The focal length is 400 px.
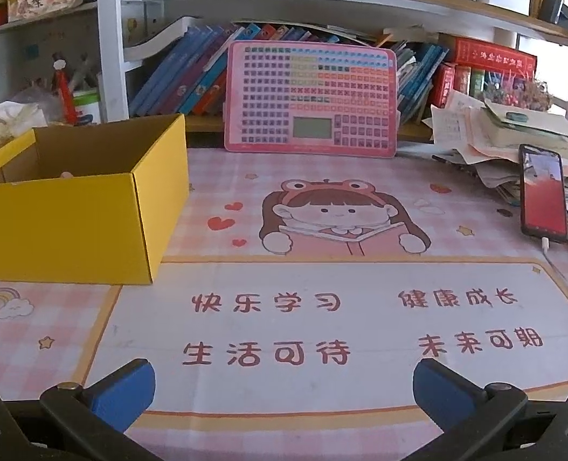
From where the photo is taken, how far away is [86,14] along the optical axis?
2.801 ft

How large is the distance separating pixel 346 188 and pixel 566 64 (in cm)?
65.9

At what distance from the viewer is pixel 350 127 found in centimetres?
71.7

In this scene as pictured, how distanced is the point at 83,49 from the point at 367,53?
0.719m

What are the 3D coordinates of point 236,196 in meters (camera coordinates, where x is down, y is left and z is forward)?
(-0.048, 0.066, 0.560)

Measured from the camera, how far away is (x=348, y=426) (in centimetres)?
25.3

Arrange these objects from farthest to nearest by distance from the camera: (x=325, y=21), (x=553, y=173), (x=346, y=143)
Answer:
(x=325, y=21), (x=346, y=143), (x=553, y=173)

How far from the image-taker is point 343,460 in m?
0.230

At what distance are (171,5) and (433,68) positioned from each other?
0.625 meters

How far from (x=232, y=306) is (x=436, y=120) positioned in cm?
53.9

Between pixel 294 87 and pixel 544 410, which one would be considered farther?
pixel 294 87

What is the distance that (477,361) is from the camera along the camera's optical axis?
30.5 cm

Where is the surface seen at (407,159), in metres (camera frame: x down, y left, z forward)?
(-0.138, -0.233, 0.733)

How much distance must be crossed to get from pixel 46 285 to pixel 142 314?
12.8cm

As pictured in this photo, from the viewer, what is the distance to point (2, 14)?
63.4cm

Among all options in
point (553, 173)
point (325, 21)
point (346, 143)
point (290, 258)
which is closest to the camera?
point (290, 258)

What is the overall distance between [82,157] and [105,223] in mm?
238

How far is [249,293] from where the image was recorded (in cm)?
37.7

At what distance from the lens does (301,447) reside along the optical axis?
0.782ft

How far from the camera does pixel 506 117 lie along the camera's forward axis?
59.9cm

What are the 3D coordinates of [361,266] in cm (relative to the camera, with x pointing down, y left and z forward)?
(3.8, -8.2, 42.1)

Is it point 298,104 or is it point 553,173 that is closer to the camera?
point 553,173
